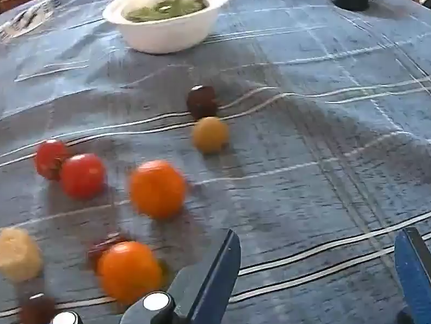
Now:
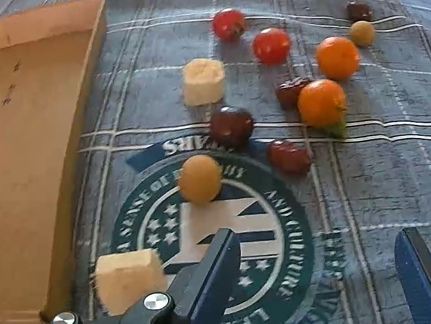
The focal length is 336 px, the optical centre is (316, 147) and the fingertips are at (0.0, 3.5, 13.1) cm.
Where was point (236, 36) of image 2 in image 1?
[59, 175]
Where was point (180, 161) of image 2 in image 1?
out of view
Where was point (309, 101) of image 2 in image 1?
[109, 274]
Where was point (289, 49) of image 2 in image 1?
[110, 183]
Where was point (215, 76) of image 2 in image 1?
[17, 253]
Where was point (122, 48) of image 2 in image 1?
out of view
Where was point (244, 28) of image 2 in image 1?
[63, 163]
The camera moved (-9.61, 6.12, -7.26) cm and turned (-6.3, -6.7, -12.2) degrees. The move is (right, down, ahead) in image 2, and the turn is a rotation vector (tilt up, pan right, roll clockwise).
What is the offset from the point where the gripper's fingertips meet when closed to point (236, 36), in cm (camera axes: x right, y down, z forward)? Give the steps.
Match in image 1: (59, 175)
Lens distortion: too large to triangulate
Depth ~ 29.0 cm
Right of the camera ~ -7.3 cm
Down from the camera ~ -10.1 cm
Offset = (right, down, depth) - fingertips = (-7.3, -10.1, 29.0) - (0.0, 3.5, 13.1) = (-7.3, -13.6, 15.9) cm
Between the fingers? no
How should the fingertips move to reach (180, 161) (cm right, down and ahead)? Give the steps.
Match in image 1: out of view, so can't triangulate
Depth ~ 20.8 cm
Right of the camera ~ -8.9 cm
Down from the camera ~ 0.9 cm
Offset = (right, down, depth) - fingertips = (-8.9, 0.9, 20.8) - (0.0, 3.5, 13.1) = (-8.9, -2.6, 7.7) cm
Between the fingers? no
